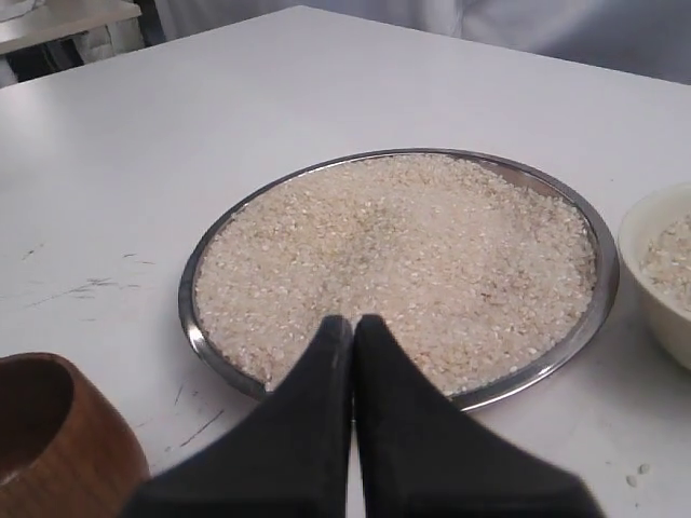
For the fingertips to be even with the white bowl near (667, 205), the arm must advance 16 centimeters.
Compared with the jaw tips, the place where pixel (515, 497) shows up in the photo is lower.
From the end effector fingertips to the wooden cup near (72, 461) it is 11 centimeters.
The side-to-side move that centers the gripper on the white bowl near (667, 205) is 16 centimeters right.
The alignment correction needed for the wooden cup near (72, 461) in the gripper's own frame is 9 centimeters left and 5 centimeters down.
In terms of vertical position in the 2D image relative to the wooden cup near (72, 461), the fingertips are further up.
